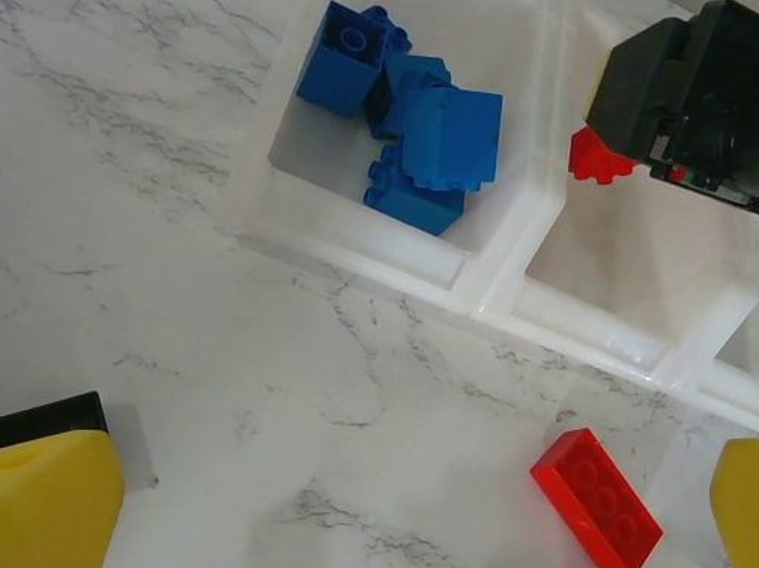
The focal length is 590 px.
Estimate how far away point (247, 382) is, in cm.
24.6
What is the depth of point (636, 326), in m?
0.29
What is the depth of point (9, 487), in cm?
7.3
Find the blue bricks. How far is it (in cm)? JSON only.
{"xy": [412, 135], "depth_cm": 26.2}
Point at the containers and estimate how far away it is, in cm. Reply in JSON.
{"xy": [495, 278], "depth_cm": 26.5}
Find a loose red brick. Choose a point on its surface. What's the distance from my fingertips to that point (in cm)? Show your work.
Where the fingertips would meet: pixel (415, 466), depth ≈ 9.5 cm
Loose red brick: pixel (595, 502), depth ≈ 27.8 cm
Ahead = object depth - fingertip depth = 27.8 - 9.5 = 18.3 cm
Right of the fingertips ≈ 8.7 cm
Down from the fingertips ≈ 7.5 cm
Total distance = √(ahead² + right² + down²) = √(18.3² + 8.7² + 7.5²) = 21.6 cm
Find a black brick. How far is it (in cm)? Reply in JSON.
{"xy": [50, 418], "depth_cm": 19.1}
